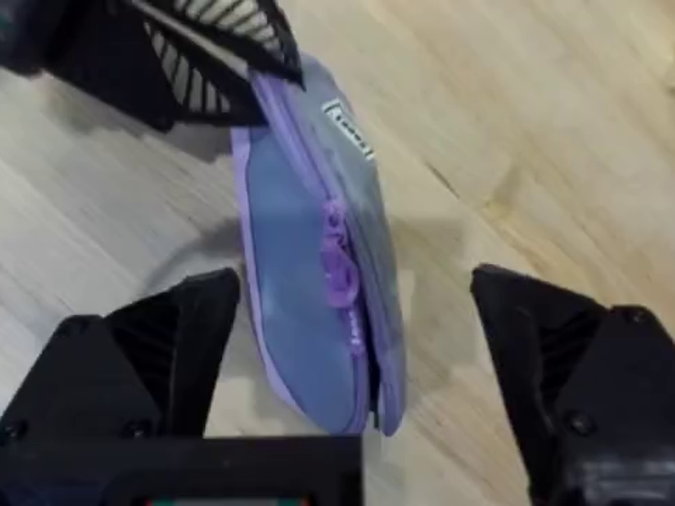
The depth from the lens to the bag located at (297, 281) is 26.9 cm.
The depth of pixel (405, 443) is 35.0 cm.
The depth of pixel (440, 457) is 35.4 cm.
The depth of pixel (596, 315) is 14.4 cm.
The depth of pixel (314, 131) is 24.8 cm.
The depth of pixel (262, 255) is 28.8 cm.
